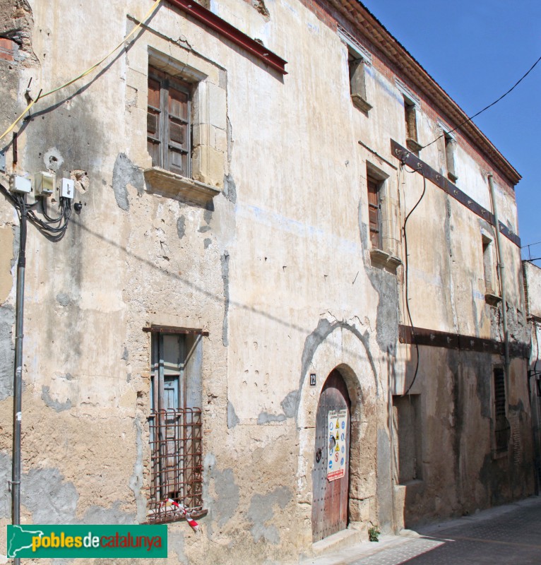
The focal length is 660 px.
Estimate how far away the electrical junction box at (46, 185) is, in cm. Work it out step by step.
Edges: (45, 171), (45, 196)
Physical span ≈ 19.6 cm
Apparent span = 196 - 171 = 25 px
Depth = focal length × physical span / apparent span = 660 × 19.6 / 25 = 517.4 cm
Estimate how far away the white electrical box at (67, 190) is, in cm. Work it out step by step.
Edges: (67, 178), (67, 199)
Physical span ≈ 16.9 cm
Apparent span = 199 - 178 = 21 px
Depth = focal length × physical span / apparent span = 660 × 16.9 / 21 = 531.1 cm
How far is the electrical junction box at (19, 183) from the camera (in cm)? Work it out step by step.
Edges: (9, 184), (31, 184)
Physical span ≈ 16.7 cm
Apparent span = 31 - 9 = 22 px
Depth = focal length × physical span / apparent span = 660 × 16.7 / 22 = 501.0 cm
